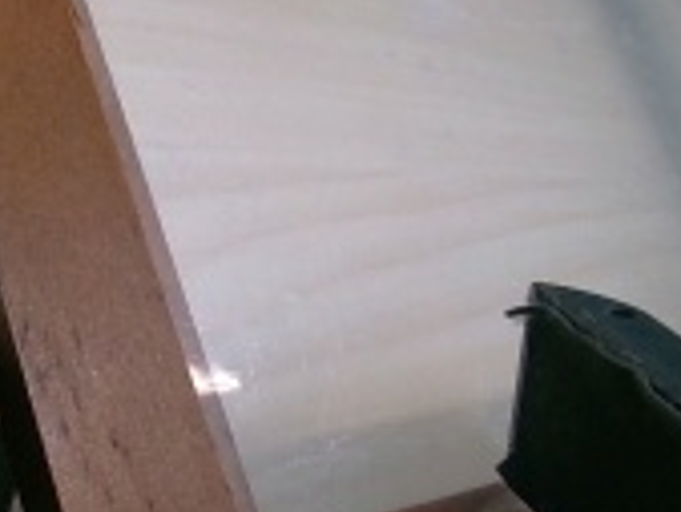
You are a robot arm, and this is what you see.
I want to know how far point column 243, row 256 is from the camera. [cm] 15.5 cm.
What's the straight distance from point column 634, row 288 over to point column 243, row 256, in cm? 12.3 cm.
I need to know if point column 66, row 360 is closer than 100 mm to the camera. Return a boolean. True
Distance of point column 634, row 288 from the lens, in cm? 23.7 cm.
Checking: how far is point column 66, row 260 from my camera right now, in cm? 7.6 cm.
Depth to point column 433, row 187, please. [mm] 200 mm.
